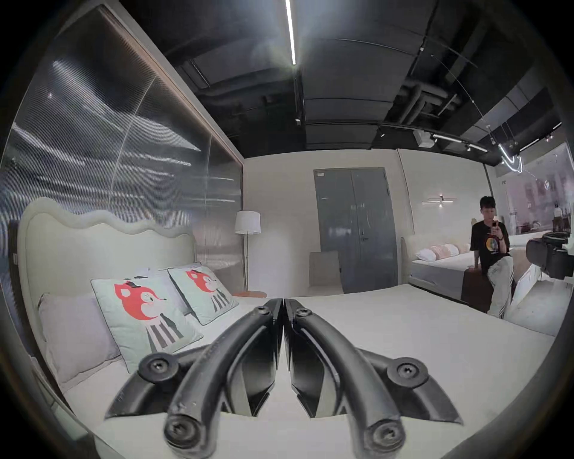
<question>please estimate depth for the point at column 233, row 106</question>
<answer>269 centimeters, roughly.</answer>
<question>What's the range from the camera to the point at column 352, row 244?</question>
<answer>Its depth is about 283 centimeters.</answer>
<question>At what distance from the camera does the point at column 214, row 257 appear?</question>
<answer>That's 197 centimeters.</answer>
<question>If I'm looking through this camera, how far away is the point at column 378, row 242?</question>
<answer>I'd estimate 277 centimeters.</answer>
<question>How far back from the lens is the point at column 351, row 194?</question>
<answer>Around 291 centimeters.</answer>
<question>i need the depth for the point at column 374, row 93</question>
<answer>I'd estimate 155 centimeters.</answer>
<question>I'd like to know the distance between the point at column 352, row 244 and the point at column 233, row 106.</question>
<answer>349 centimeters</answer>
<question>More than 200 centimeters between the camera and the point at column 266, row 263?</question>
<answer>Yes</answer>
